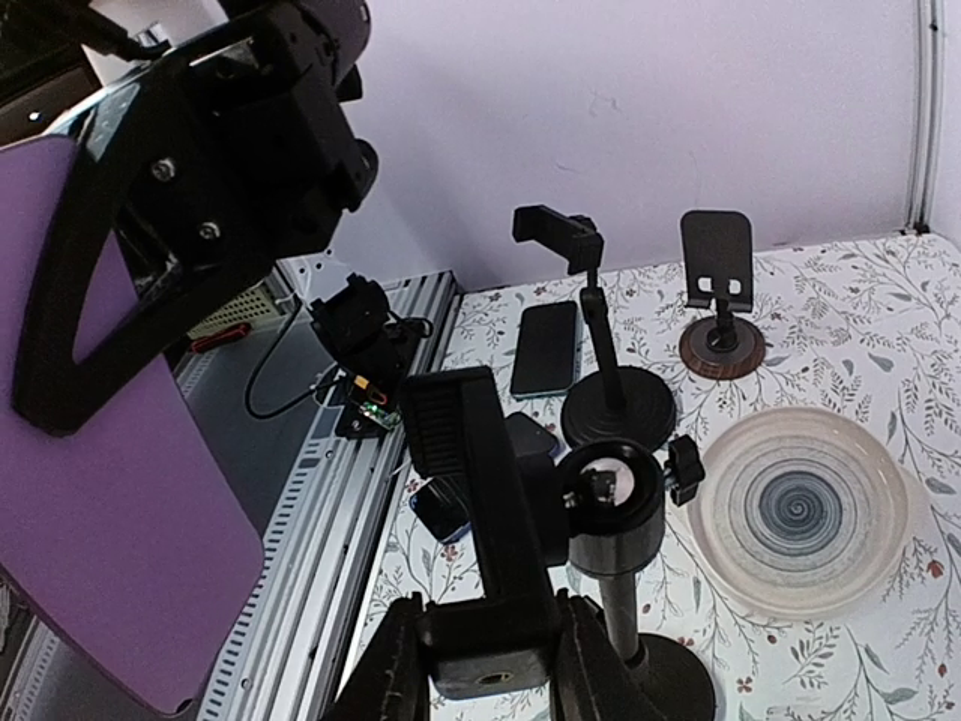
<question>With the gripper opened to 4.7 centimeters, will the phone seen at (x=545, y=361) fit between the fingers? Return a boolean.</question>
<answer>False</answer>
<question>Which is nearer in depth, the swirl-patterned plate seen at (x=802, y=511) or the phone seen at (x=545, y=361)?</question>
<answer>Should be the swirl-patterned plate.</answer>
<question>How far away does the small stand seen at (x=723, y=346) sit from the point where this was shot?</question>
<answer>48.5 centimeters or so.</answer>
